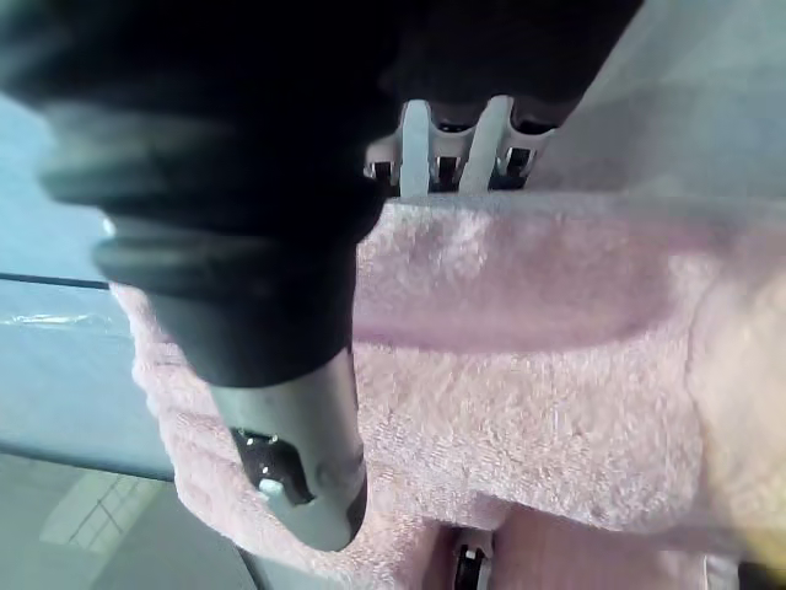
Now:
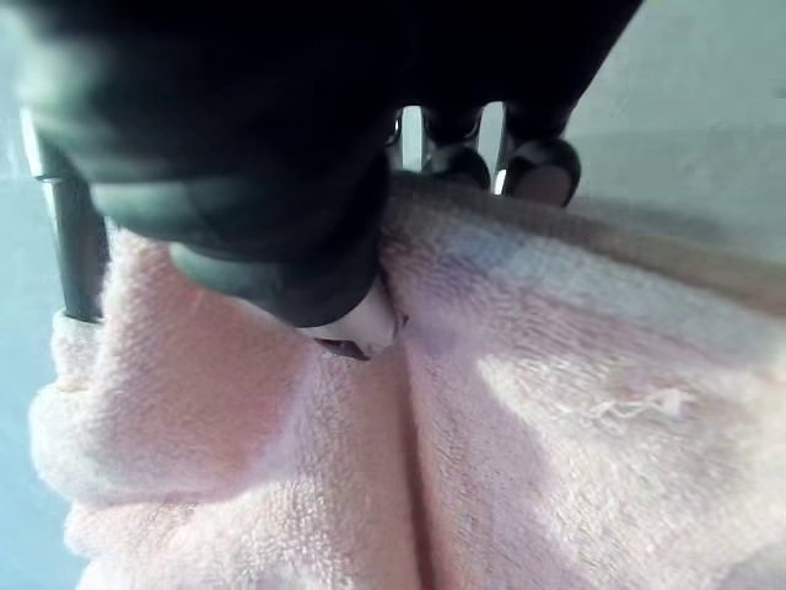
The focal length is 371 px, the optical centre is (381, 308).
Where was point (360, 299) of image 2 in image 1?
moved
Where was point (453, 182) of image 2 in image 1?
moved
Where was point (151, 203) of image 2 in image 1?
moved
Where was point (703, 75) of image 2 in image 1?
out of view
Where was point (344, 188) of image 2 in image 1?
on the gripper
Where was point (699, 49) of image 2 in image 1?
out of view
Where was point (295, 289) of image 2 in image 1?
on the gripper
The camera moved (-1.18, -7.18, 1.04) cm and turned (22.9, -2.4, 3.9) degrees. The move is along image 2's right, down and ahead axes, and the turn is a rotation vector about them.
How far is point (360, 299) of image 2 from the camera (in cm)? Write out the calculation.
Same point in image 1: it moved, so can't triangulate
Estimated depth ~ 8.0 cm
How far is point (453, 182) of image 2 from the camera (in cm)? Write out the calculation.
Same point in image 1: it moved, so can't triangulate
Estimated depth ~ 9.8 cm
